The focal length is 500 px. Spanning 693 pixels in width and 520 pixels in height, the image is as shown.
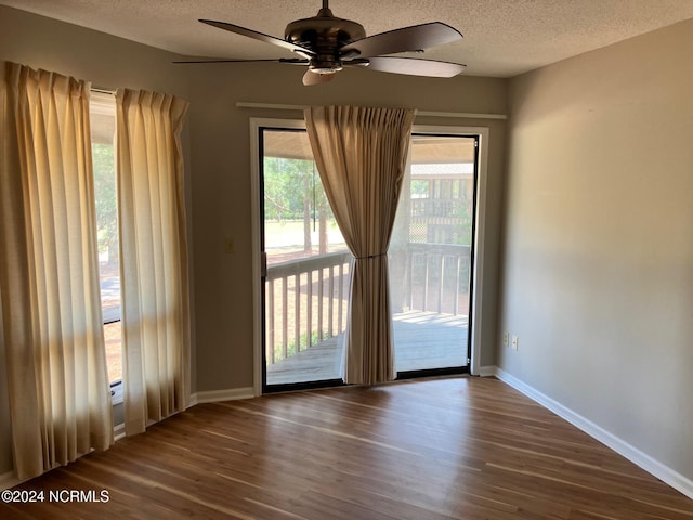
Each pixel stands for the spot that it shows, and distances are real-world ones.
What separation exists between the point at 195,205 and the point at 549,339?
262 cm

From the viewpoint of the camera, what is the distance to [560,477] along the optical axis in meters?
2.64

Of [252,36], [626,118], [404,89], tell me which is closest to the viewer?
[252,36]

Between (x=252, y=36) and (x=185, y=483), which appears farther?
(x=185, y=483)

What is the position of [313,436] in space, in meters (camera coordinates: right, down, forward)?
(-0.20, 1.08, 3.06)

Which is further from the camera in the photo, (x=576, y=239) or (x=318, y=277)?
(x=318, y=277)

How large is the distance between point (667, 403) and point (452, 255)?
1.80 metres

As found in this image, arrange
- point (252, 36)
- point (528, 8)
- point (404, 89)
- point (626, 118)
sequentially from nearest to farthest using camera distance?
point (252, 36), point (528, 8), point (626, 118), point (404, 89)

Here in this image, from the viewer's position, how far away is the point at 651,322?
2688mm

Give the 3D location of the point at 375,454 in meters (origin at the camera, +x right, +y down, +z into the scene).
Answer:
(0.16, 1.11, 2.85)

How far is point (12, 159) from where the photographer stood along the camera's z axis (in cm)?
232

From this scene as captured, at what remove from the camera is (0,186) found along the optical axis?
2293mm

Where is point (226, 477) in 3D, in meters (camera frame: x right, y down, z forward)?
(-0.63, 1.14, 2.61)

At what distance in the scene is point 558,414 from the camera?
3387 mm

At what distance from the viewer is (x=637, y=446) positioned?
280 centimetres

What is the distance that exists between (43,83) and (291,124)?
59.6 inches

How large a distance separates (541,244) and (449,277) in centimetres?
79

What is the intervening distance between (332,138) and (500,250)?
1639 millimetres

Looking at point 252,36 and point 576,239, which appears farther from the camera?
point 576,239

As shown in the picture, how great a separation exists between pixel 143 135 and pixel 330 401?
2154mm

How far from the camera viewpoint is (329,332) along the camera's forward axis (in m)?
3.88

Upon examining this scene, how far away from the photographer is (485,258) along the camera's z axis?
3.98m

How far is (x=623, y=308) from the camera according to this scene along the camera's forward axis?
9.41 ft
